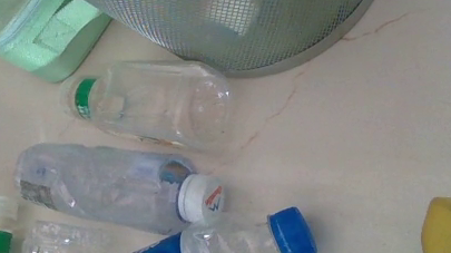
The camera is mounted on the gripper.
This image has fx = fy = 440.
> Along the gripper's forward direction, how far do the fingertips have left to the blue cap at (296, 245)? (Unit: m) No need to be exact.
Approx. 0.11 m.
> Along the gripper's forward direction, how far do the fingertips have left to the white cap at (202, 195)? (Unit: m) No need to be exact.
Approx. 0.14 m.
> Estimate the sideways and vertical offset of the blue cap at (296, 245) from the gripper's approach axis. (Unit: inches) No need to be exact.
You'd move 2 in right and 5 in down.
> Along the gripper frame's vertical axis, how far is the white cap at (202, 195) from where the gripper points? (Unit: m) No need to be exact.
The gripper should go 0.13 m down.
